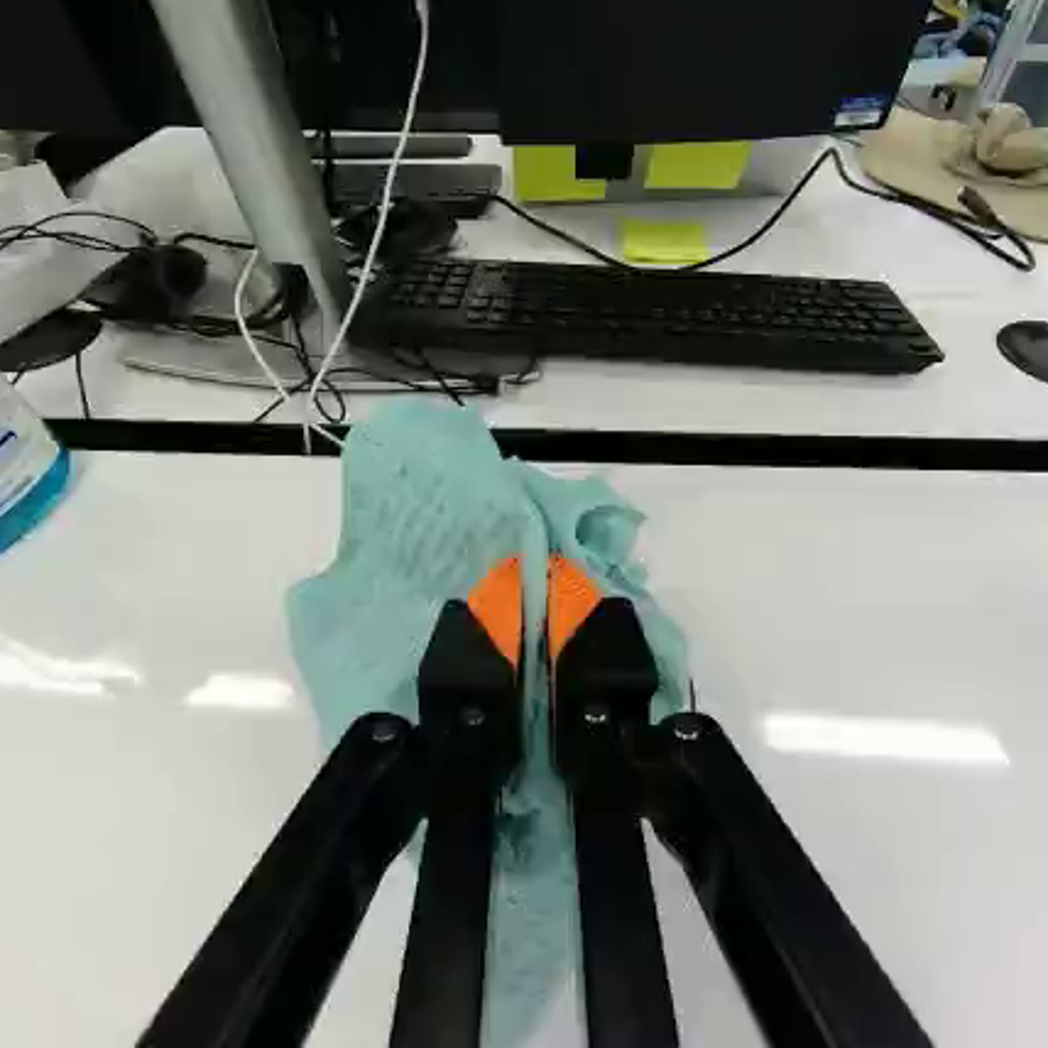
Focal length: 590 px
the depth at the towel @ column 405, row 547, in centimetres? 19.0 cm
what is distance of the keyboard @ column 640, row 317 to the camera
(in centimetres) 44.7 cm
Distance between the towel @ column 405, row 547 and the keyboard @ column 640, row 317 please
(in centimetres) 32.2 cm
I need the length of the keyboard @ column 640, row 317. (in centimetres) 42.7 cm
